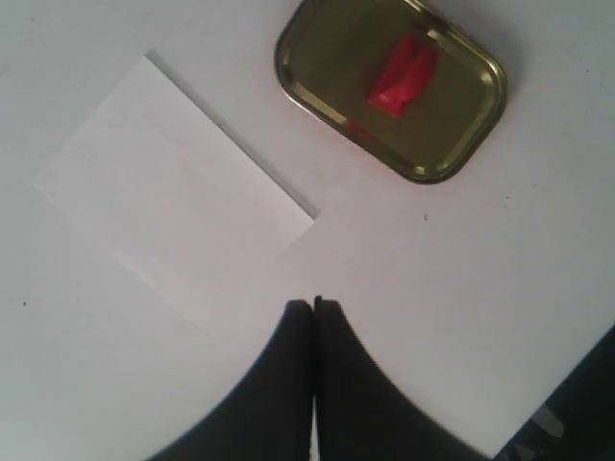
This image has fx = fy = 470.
**Which side edge of the image is the white paper at (x=148, y=177) close to, right or left?**
left

**If the goal is to get the white paper at (x=148, y=177) nearer the photo's vertical midline, should I tap its left or right side?**
left

